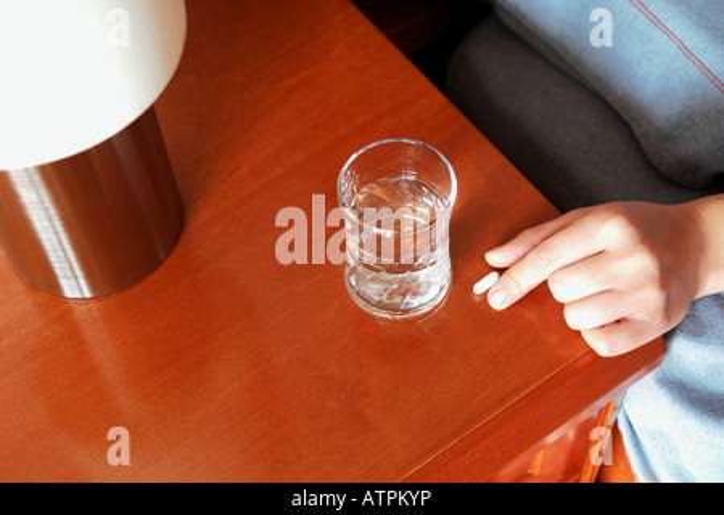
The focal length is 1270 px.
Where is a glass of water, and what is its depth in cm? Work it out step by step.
Position in the image: (398, 227)
Endpoints: (396, 139), (398, 317)
Size in the image = sqrt((398 - 396)**2 + (317 - 139)**2) = 178 px
Actual size ~ 10.0 cm
Distance from the camera = focal length * actual size / size in the image = 1270 * 10.0 / 178 = 71.3 cm
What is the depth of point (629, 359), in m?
0.703
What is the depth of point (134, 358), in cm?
69.4
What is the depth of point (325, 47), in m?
0.809
